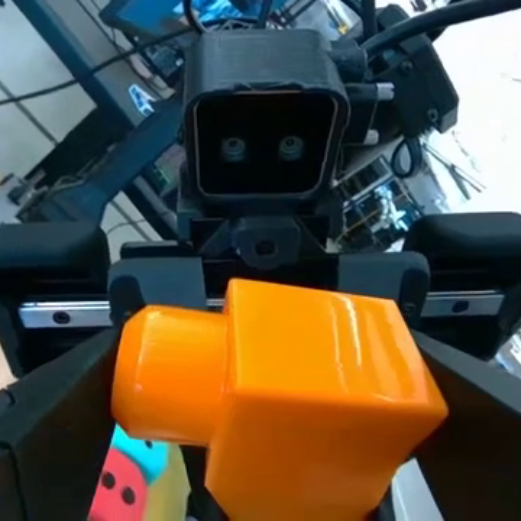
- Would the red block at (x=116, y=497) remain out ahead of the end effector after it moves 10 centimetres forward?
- yep
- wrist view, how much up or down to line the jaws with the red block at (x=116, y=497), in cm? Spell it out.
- thirty-one centimetres down
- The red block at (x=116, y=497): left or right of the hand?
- left
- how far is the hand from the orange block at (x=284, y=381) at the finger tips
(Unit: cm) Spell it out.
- three centimetres
